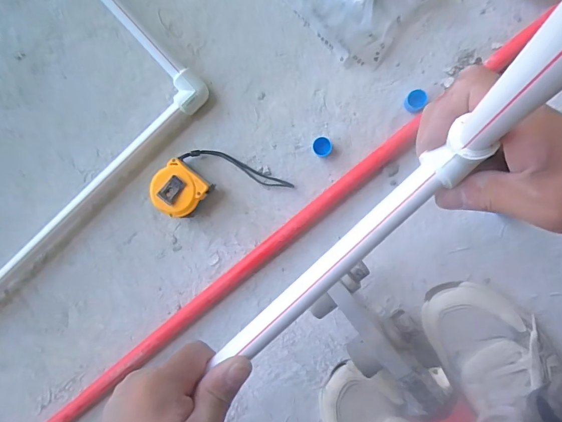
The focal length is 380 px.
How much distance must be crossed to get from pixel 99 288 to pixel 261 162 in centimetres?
27.6

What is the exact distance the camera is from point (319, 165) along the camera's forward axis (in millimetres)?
474

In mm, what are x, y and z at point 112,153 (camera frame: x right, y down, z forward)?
(-225, -76, 501)

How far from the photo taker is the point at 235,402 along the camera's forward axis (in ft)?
1.584

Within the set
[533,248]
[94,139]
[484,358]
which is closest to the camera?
[484,358]

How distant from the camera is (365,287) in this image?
18.41 inches

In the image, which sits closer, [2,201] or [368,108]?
[368,108]

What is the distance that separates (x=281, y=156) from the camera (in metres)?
0.481

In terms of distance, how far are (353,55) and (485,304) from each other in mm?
325

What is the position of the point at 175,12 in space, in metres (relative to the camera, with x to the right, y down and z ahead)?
(-0.138, -0.259, 0.491)

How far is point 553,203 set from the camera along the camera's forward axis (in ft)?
0.694

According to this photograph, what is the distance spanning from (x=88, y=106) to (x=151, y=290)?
0.259 m

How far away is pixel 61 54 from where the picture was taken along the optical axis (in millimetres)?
510

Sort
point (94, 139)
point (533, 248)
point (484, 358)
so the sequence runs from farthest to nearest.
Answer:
point (94, 139) → point (533, 248) → point (484, 358)

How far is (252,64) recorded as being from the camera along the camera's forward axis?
48.1 cm

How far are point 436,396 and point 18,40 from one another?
680 millimetres

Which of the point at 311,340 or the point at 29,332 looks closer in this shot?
the point at 311,340

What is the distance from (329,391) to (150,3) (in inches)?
20.97

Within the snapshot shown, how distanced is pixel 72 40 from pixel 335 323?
511mm

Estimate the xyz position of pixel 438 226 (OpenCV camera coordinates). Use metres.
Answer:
(0.195, 0.020, 0.465)

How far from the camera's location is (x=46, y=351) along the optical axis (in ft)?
1.709

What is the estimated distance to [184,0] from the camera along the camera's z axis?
0.490m

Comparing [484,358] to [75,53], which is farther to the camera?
[75,53]
